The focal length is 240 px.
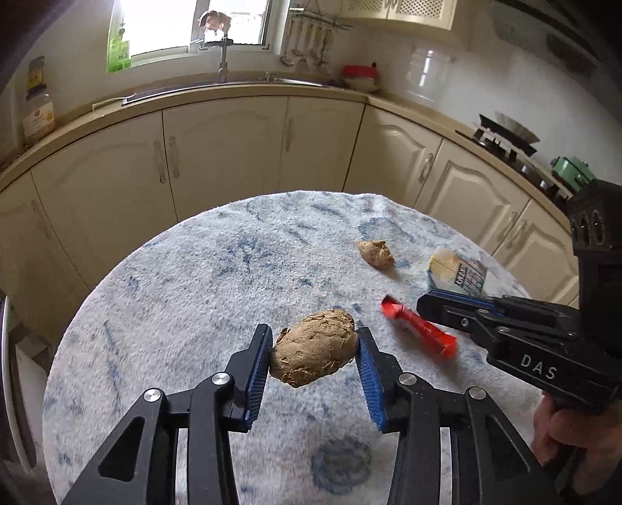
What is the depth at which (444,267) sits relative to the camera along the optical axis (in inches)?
8.25

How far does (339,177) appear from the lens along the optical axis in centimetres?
113.3

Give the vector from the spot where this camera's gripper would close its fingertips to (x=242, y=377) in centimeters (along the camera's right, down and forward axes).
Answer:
(-2.4, 0.4, -5.4)

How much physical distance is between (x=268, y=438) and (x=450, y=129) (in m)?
1.070

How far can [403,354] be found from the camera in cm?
16.6

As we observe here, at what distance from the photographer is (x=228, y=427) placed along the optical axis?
0.204 feet

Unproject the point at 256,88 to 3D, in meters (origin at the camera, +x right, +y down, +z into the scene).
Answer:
(-0.167, -0.532, 0.572)

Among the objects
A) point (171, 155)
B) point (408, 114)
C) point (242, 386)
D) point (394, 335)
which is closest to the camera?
point (242, 386)

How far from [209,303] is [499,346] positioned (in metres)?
0.192

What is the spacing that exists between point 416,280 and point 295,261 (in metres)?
0.118

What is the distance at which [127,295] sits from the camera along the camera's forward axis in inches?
6.13

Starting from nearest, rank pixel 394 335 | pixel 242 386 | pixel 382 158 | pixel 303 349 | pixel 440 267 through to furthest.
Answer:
1. pixel 242 386
2. pixel 303 349
3. pixel 394 335
4. pixel 440 267
5. pixel 382 158

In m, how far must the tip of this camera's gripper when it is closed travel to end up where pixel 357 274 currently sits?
0.098

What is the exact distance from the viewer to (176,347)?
0.460ft

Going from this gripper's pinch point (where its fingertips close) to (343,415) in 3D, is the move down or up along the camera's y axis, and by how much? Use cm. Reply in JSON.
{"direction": "down", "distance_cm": 5.7}

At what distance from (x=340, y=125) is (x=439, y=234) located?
81.6cm

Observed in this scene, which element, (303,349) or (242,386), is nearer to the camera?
(242,386)

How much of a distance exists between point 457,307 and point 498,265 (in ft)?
0.712

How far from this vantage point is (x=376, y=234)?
0.859 ft

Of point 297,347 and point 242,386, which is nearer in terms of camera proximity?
point 242,386

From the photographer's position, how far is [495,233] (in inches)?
28.67

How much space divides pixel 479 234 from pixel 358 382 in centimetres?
90.9

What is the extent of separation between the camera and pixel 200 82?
30.38 inches

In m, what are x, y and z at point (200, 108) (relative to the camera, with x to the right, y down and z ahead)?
(-0.304, -0.431, 0.512)

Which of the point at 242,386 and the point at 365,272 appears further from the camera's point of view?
the point at 365,272

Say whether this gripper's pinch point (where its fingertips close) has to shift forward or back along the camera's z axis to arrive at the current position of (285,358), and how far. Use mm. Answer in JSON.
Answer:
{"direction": "back", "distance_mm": 34}

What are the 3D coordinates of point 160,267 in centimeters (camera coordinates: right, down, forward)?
(-13.1, 0.1, 18.1)
